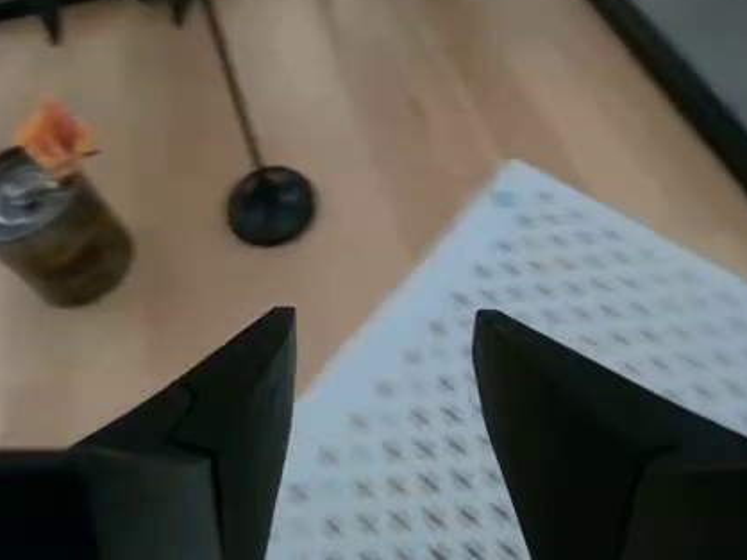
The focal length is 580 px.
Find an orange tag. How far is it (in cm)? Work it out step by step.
Pixel: (56, 138)
Opposite edges: (37, 163), (74, 119)
Span in the image = sqrt((74 - 37)^2 + (163 - 119)^2) = 57 px
Actual span ≈ 3.6 cm
Depth = focal length * actual span / span in the image = 580 * 3.6 / 57 = 36.6 cm
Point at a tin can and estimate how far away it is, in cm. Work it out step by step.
Pixel: (40, 219)
Opposite edges: (11, 270), (88, 182)
Span in the image = sqrt((88 - 11)^2 + (270 - 182)^2) = 117 px
Actual span ≈ 7.1 cm
Depth = focal length * actual span / span in the image = 580 * 7.1 / 117 = 35.2 cm
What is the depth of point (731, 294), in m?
0.228
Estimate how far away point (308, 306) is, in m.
0.392
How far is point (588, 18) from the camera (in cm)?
51.5
